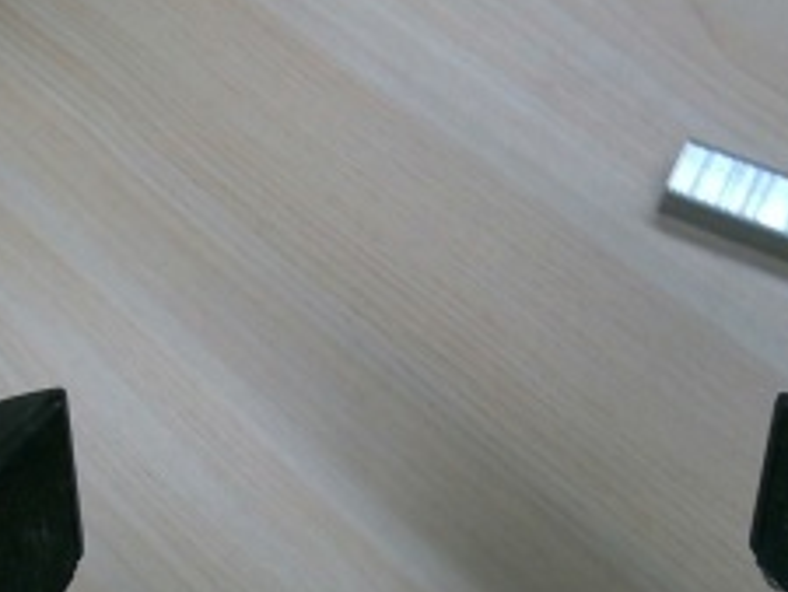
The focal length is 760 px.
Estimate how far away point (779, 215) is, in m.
0.15
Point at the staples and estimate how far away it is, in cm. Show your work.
Pixel: (761, 204)
Edge pixels: (747, 243), (773, 170)
Size in pixels = sqrt((773 - 747)^2 + (243 - 170)^2) = 77 px
Physical size: about 1.4 cm
Depth = focal length * physical size / size in pixels = 760 * 1.4 / 77 = 13.8 cm
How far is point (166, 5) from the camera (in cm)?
19.7
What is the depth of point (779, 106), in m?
0.16
